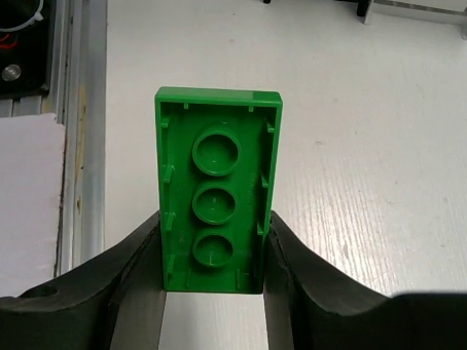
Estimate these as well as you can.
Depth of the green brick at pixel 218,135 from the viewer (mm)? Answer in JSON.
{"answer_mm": 108}
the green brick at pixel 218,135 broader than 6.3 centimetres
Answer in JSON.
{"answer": false}
